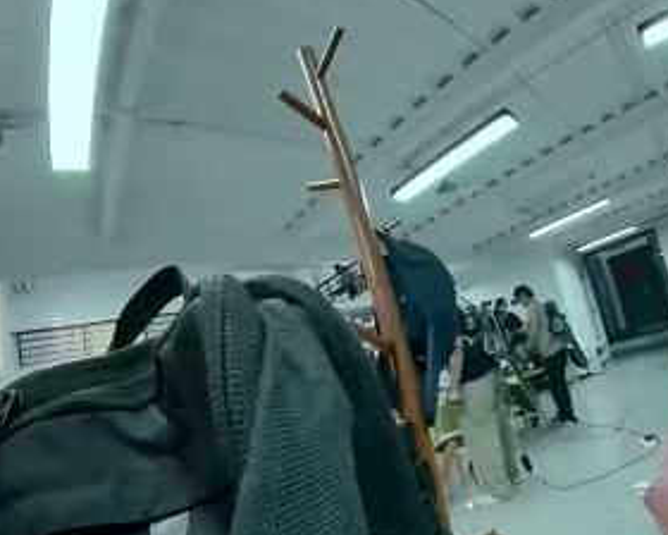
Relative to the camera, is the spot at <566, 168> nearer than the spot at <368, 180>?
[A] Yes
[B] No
B
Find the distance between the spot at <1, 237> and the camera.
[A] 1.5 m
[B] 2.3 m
B
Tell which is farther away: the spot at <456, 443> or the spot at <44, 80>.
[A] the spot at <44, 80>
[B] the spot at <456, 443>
B
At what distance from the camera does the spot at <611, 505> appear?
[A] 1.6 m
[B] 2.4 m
A
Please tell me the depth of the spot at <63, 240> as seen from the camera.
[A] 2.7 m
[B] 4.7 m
A
